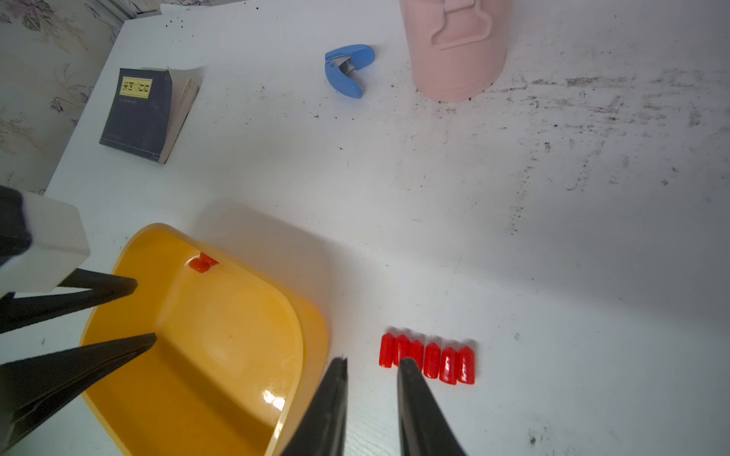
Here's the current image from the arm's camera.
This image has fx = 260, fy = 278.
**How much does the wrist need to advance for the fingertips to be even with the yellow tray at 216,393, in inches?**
Approximately 3.9 in.

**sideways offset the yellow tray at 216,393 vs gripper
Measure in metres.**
0.155 m to the left.

